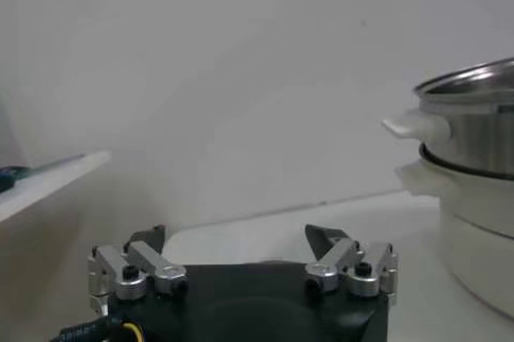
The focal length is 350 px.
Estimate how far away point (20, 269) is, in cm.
86.2
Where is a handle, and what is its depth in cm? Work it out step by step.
Pixel: (421, 126)
Edge pixels: (386, 119), (450, 132)
Span in the image = √((450 - 386)² + (132 - 119)²) = 65 px
True span ≈ 6.7 cm
Depth = focal length × true span / span in the image = 350 × 6.7 / 65 = 36.1 cm
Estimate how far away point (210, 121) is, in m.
0.712
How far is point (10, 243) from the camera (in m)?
0.851
